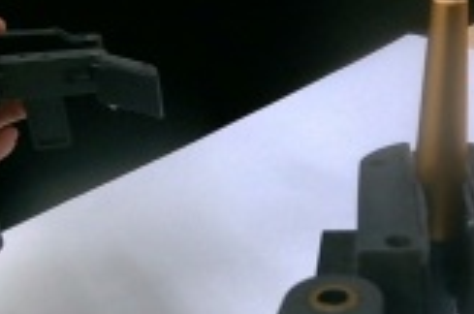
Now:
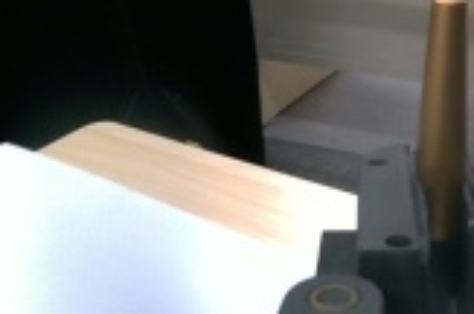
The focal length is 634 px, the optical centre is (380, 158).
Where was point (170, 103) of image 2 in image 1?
out of view
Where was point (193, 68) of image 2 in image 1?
out of view
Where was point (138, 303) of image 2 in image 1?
out of view
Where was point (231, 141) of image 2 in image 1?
out of view
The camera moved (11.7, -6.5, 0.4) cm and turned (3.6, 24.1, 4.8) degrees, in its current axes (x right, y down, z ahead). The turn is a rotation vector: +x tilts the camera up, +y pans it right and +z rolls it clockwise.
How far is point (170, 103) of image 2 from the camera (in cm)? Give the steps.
Match in image 1: out of view, so can't triangulate
Depth by eye ≈ 166.5 cm
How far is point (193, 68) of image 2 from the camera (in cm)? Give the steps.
Match in image 1: out of view, so can't triangulate
Depth by eye ≈ 155.2 cm
